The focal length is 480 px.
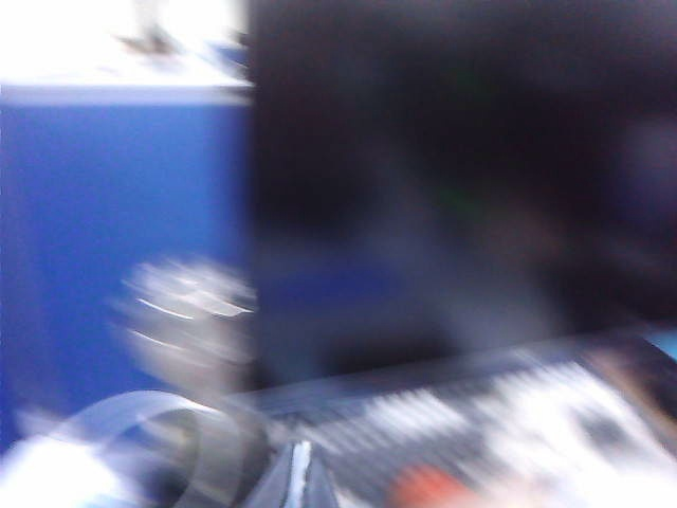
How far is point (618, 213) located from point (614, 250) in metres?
0.04

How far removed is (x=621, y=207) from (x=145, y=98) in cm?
44.5

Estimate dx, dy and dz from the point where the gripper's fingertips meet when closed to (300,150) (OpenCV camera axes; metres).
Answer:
(-0.024, -0.112, 0.247)

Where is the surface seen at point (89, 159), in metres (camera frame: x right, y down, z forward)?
(-0.232, -0.087, 0.435)

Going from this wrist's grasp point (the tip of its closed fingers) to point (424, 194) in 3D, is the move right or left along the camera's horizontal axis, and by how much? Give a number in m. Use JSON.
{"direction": "right", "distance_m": 0.071}

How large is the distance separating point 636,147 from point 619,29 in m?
0.10

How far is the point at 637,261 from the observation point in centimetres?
48.1

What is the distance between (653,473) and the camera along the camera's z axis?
58.1 centimetres

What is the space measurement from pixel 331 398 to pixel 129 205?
0.27 metres

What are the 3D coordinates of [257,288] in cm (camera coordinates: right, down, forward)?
(-7.2, 2.6, 38.4)

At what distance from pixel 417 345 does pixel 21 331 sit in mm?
390

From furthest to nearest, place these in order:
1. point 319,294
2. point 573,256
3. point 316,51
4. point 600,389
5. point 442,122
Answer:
point 600,389 → point 573,256 → point 319,294 → point 442,122 → point 316,51

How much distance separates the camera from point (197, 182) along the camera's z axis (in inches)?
18.51

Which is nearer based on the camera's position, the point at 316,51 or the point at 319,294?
the point at 316,51

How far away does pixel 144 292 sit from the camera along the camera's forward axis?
46.8cm

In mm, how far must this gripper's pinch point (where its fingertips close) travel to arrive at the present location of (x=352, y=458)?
496

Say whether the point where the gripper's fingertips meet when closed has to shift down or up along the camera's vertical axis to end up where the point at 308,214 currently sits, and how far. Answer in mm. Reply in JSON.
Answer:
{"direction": "up", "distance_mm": 69}

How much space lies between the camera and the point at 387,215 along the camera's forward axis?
383 mm

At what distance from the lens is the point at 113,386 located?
53.2 centimetres

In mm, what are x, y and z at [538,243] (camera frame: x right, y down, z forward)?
(173, -10, 436)

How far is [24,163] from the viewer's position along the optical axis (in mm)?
422

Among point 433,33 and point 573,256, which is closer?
point 433,33

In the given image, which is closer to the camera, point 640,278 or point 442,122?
point 442,122

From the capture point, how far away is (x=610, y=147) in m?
0.41

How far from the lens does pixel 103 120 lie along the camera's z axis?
0.43 m

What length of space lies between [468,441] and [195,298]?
362mm

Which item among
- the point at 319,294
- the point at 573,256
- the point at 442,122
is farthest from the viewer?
the point at 573,256
